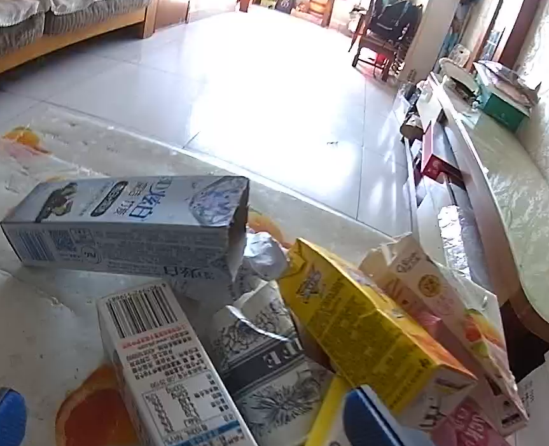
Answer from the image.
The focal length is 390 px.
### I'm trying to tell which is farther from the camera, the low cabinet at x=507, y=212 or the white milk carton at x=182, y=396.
the low cabinet

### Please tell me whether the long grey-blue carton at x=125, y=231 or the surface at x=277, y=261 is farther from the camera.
the surface at x=277, y=261

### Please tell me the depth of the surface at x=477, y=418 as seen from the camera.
roughly 215 mm

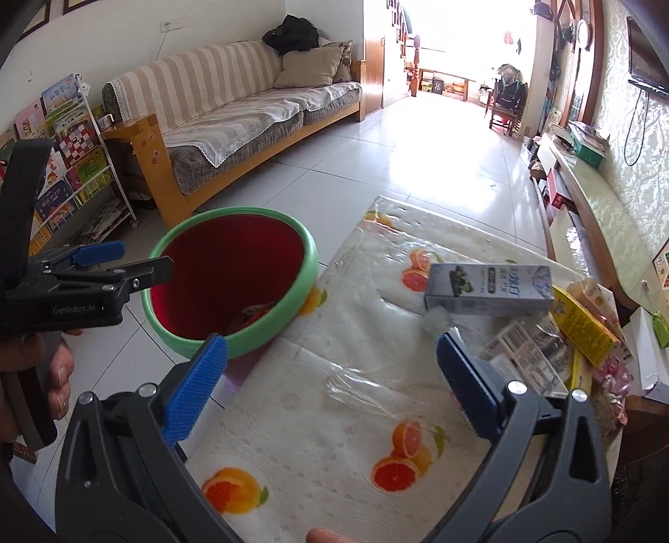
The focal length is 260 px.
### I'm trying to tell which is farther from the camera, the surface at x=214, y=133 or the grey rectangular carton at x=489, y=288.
the surface at x=214, y=133

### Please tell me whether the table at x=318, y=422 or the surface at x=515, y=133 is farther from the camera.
the surface at x=515, y=133

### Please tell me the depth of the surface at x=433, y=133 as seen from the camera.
roughly 1930 mm

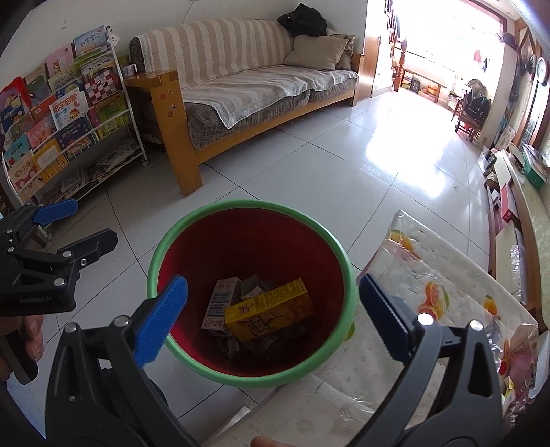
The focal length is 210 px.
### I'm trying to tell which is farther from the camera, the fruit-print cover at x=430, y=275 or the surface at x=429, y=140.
the surface at x=429, y=140

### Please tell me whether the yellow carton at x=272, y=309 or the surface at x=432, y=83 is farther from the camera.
the surface at x=432, y=83

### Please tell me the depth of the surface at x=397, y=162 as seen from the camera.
roughly 1219 mm

